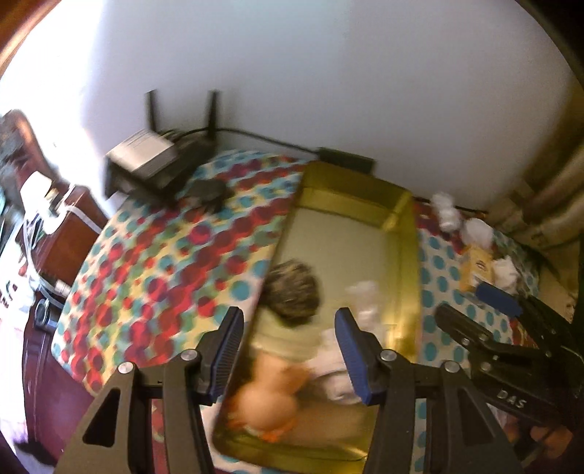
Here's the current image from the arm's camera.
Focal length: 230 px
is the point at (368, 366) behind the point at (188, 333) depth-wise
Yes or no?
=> No.
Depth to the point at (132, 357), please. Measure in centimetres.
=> 18.3 centimeters.
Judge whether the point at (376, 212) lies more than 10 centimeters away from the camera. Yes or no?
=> Yes.
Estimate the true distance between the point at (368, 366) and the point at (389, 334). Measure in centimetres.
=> 17.3 centimeters.
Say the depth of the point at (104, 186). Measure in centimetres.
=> 25.5 centimeters.
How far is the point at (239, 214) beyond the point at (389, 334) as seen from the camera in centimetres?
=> 7.6 centimeters.
